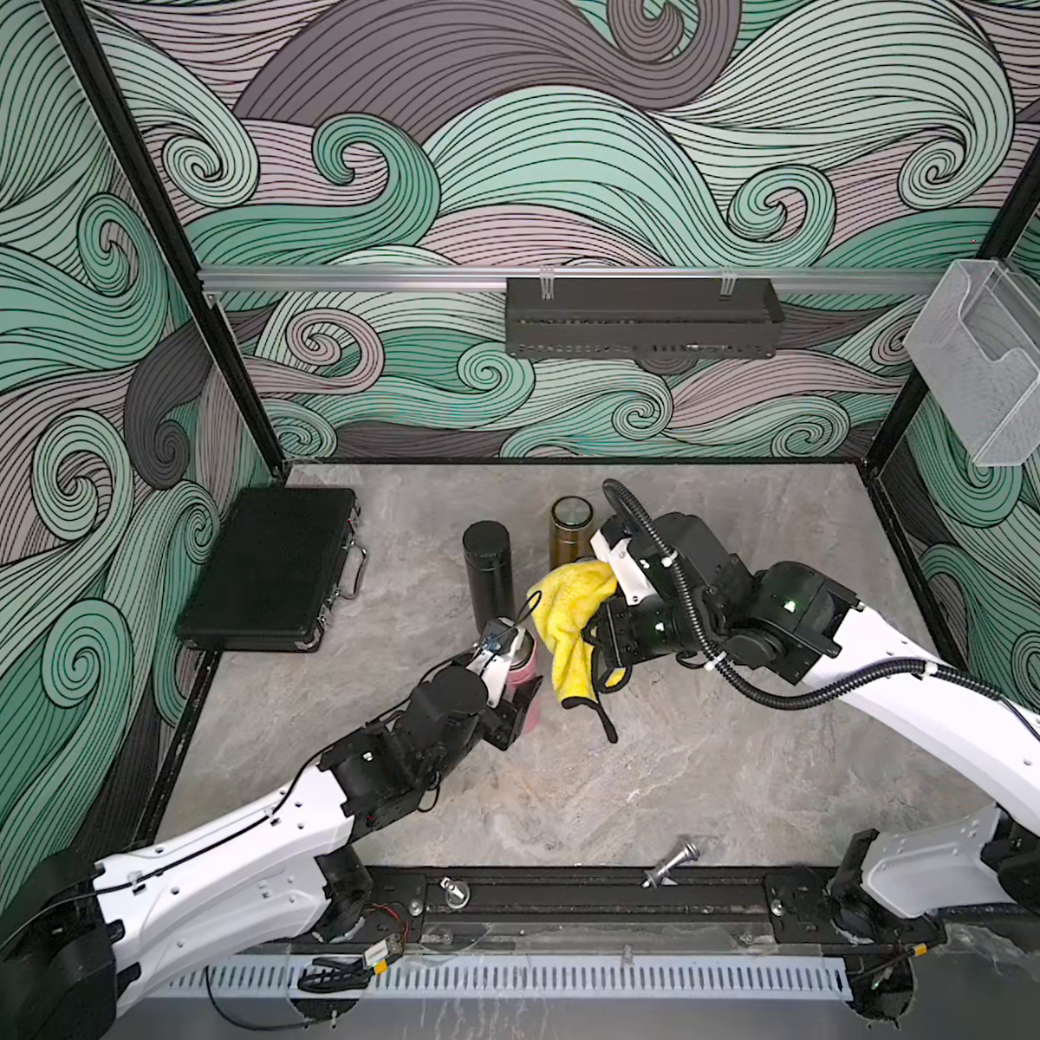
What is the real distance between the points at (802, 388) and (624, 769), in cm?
75.2
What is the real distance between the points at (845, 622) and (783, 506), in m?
0.740
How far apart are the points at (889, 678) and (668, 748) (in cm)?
49.6
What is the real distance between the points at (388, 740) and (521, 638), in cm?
17.2
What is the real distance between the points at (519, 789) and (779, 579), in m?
0.521
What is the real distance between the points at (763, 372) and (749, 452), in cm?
19.2
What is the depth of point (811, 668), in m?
0.463
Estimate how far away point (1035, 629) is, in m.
0.880
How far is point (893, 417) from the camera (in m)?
1.181
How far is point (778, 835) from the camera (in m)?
0.807
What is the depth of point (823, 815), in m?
0.823
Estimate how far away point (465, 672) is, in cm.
62.2
